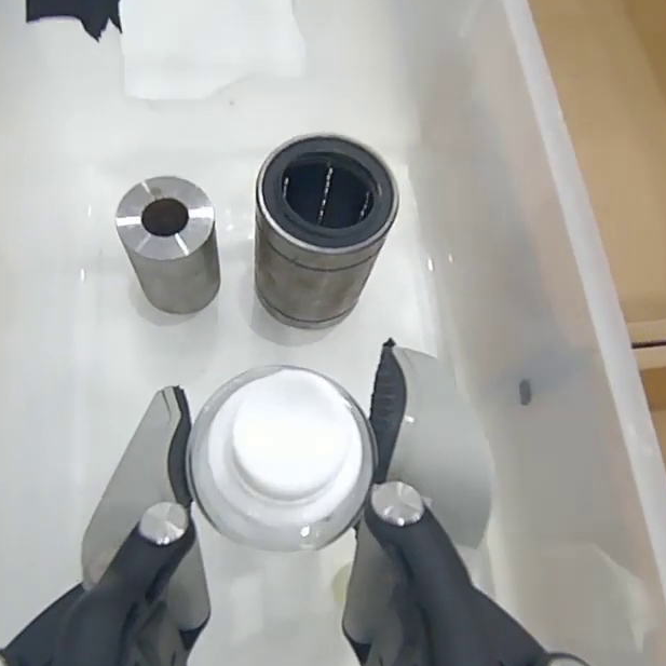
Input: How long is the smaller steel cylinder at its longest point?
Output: 5.9 cm.
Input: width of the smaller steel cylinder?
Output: 3.6 cm.
